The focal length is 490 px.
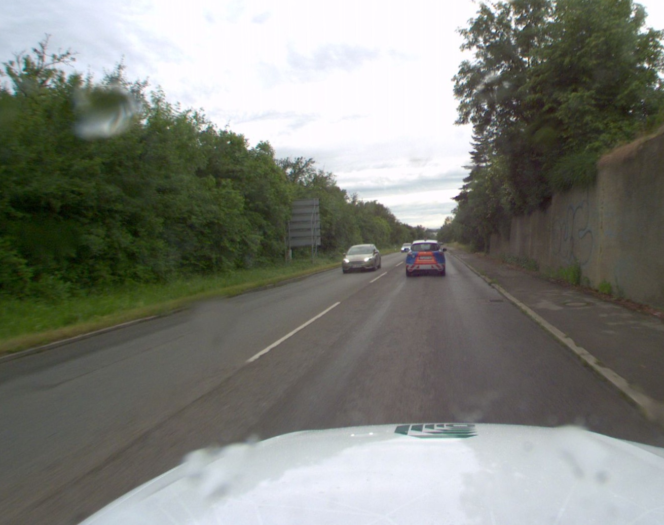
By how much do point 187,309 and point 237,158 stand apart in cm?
2129

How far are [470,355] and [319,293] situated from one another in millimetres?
9181

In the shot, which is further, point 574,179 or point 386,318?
point 574,179

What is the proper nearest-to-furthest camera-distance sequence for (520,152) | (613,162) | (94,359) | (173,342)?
(94,359)
(173,342)
(613,162)
(520,152)

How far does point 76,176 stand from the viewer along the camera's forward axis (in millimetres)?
16125

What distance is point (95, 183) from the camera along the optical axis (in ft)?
53.8

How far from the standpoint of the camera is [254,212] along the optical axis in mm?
30597

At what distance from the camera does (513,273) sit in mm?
18961

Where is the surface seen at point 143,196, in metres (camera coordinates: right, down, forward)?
(-6.68, -2.47, 19.87)

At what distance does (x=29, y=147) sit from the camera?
15.3 metres

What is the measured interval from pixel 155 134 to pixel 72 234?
15.5 ft

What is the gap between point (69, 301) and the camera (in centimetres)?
1477

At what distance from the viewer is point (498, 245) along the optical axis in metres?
31.5

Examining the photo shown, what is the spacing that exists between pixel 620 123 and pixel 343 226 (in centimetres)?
4297

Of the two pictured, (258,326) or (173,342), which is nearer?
(173,342)

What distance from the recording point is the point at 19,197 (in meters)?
15.5

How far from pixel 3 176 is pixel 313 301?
8481mm

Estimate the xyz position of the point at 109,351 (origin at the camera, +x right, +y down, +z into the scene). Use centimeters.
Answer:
(-331, 134, 859)

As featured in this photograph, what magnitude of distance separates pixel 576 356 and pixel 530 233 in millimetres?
15447

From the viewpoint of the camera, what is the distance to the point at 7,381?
7155 millimetres

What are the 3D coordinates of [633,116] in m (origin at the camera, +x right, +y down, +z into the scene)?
(8.83, -4.18, 12.75)

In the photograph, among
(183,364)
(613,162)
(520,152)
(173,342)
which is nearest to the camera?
(183,364)
